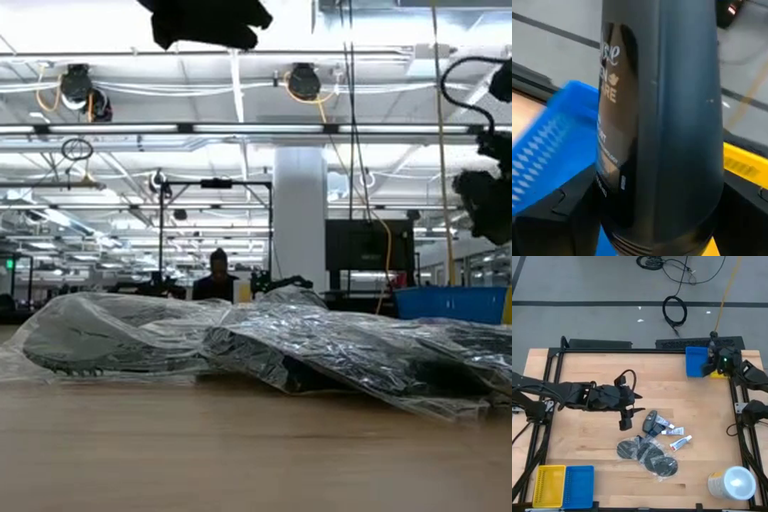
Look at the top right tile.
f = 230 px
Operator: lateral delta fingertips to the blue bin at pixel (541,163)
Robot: Left by 3.8 in.
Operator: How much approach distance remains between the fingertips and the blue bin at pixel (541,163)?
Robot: 4.3 in.
